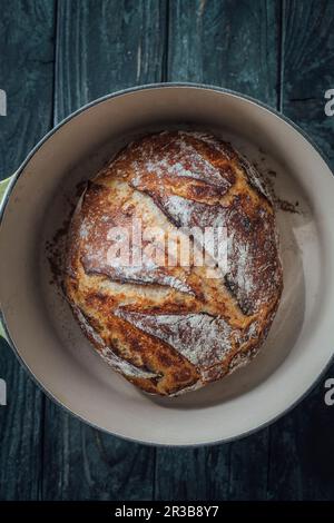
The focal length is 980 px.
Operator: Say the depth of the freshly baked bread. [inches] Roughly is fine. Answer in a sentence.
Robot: The camera sees the freshly baked bread at a depth of 29 inches.
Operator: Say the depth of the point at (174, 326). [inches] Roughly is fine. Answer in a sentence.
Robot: The camera sees the point at (174, 326) at a depth of 29 inches.
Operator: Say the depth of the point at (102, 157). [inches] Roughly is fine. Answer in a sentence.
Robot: The camera sees the point at (102, 157) at a depth of 31 inches.
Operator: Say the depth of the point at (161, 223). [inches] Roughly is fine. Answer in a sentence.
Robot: The camera sees the point at (161, 223) at a depth of 29 inches.
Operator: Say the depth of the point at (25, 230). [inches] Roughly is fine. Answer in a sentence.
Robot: The camera sees the point at (25, 230) at a depth of 30 inches.
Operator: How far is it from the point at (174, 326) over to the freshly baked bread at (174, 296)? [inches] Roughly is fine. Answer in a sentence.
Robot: The straight-line distance between the point at (174, 326) and the freshly baked bread at (174, 296) is 1 inch.
